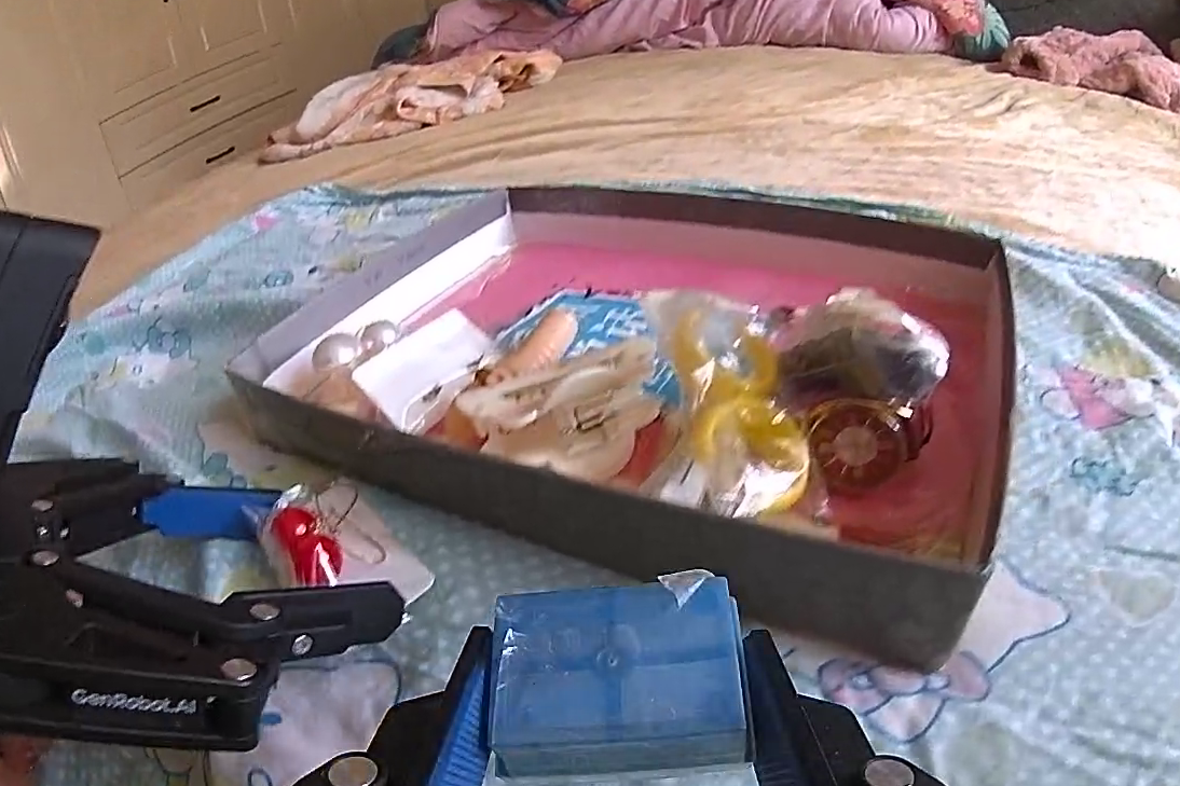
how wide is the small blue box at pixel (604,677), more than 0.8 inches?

Yes.

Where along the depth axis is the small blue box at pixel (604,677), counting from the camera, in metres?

The depth is 0.104 metres.

